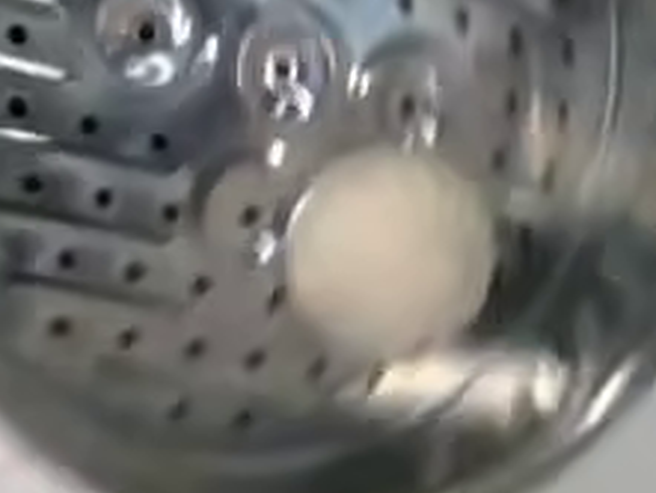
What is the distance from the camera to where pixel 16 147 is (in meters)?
0.316

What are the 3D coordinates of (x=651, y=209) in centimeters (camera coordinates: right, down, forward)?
(10.9, -1.2, 35.6)

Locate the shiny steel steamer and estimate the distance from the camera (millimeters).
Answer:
[4,200], 315 millimeters

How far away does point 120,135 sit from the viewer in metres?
0.332

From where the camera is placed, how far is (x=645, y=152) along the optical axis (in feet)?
1.271

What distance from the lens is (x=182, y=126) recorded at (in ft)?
1.120

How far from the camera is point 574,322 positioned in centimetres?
35.2

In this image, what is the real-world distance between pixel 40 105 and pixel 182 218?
0.064 metres

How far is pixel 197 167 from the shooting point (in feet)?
1.133

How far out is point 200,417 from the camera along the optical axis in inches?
13.92

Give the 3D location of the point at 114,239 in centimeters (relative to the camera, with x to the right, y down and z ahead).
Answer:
(-7.6, -0.3, 33.4)

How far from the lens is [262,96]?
0.353m

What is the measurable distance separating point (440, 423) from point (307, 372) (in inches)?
2.46

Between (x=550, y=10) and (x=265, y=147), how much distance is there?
126mm

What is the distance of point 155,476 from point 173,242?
0.327 ft
